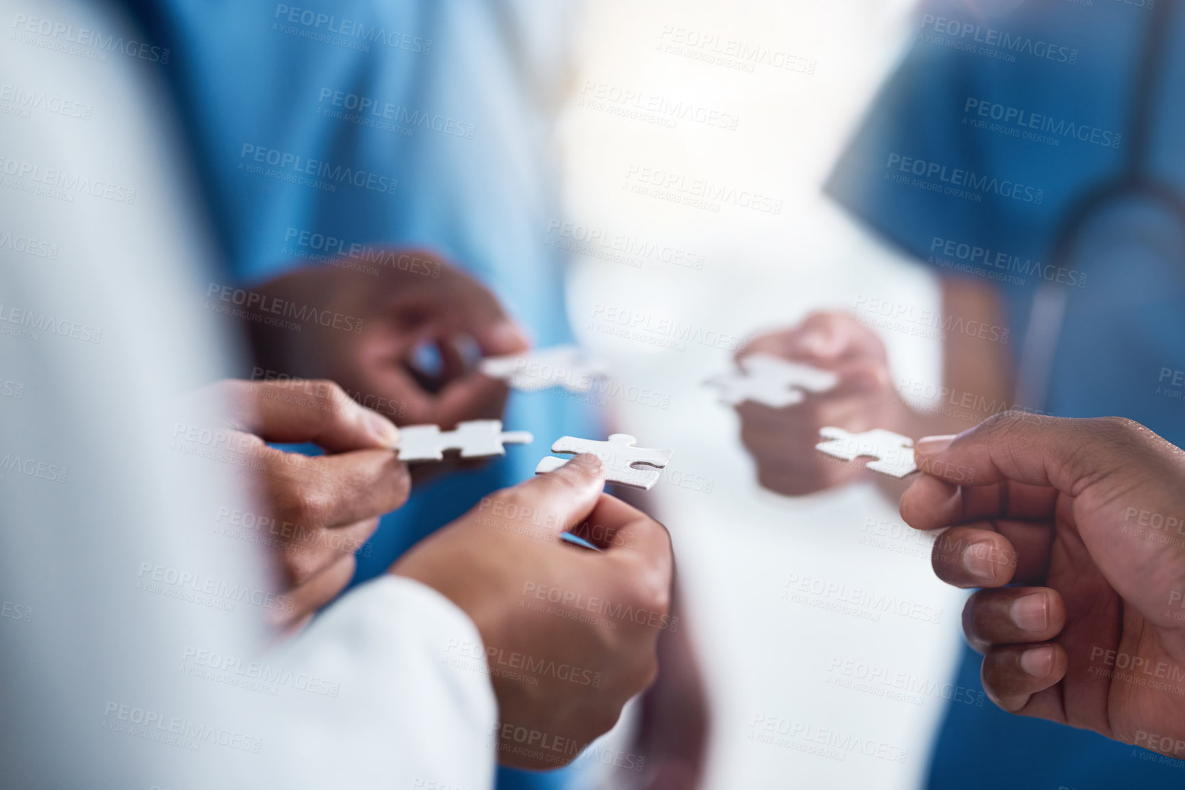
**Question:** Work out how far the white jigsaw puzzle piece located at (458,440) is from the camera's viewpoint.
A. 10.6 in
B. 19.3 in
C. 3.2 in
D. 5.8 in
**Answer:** A

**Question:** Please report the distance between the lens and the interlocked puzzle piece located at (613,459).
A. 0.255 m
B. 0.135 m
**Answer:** A

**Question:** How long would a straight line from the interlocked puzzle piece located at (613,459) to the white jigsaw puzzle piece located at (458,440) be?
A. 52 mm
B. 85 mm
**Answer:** A

